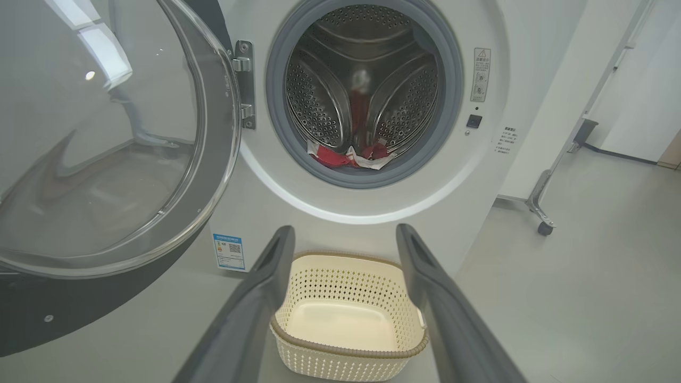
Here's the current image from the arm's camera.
In this photo, does point [520, 165] lie less than 300 centimetres from the point the shot was taken from? yes
Determine the distance from point [466, 173] to point [314, 318]. Answer in cm. Reply in plain English. My estimate is 43.6 centimetres.
Which of point [481, 90] and point [299, 334] is the camera farther from? Reply in plain English. Probably point [299, 334].
quick check: point [507, 53] or point [466, 173] closer to cam? Reply in plain English. I'd say point [507, 53].
How far does the camera sit from point [314, 318] (cm)? Reply in plain English. Close to 57.5 centimetres.
